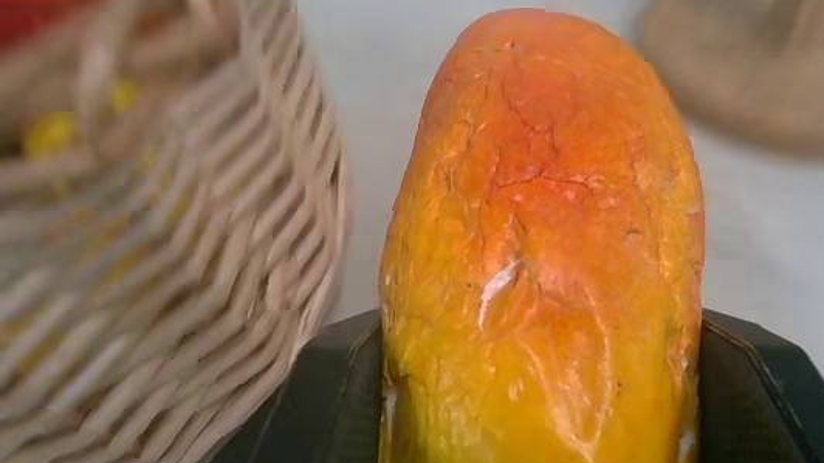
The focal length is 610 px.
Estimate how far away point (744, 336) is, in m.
0.075
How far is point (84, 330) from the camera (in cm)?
10.3
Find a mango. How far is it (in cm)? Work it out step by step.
Pixel: (541, 316)
Opposite edges: (382, 328), (698, 339)
Size in pixels = √((698 − 382)² + (339 − 328)²) = 316 px
Physical size ≈ 4.0 cm
Depth = focal length × physical size ÷ size in pixels = 610 × 4.0 ÷ 316 = 7.7 cm
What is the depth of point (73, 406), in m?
0.111
